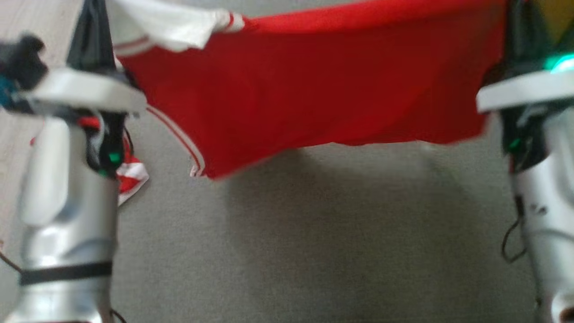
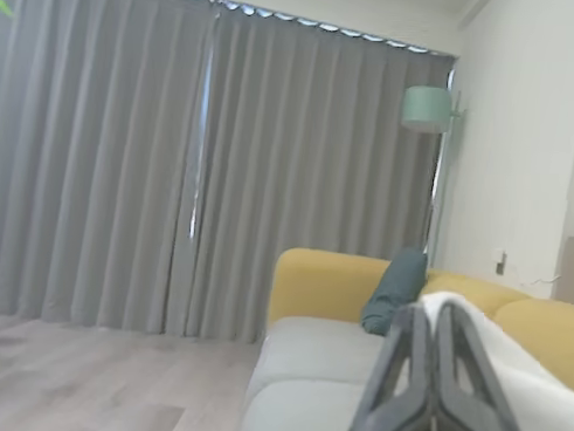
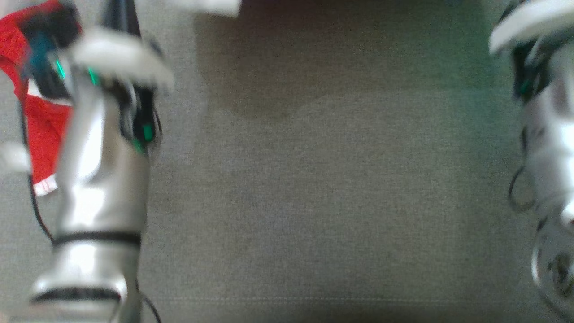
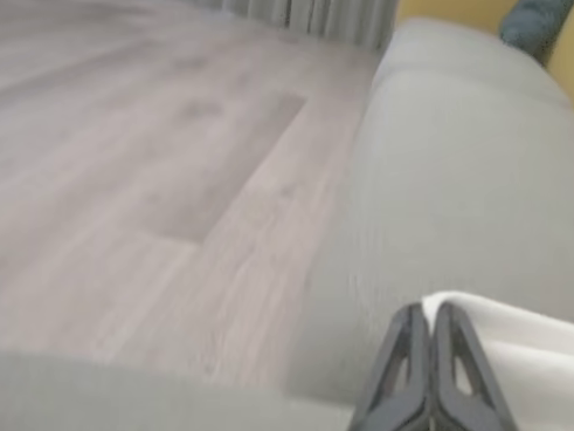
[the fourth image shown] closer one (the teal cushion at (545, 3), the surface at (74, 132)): The surface at (74, 132).
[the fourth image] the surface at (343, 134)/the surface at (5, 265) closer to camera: The surface at (5, 265).
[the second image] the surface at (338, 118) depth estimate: 3.79 m.
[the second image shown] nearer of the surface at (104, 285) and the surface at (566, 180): The surface at (566, 180).
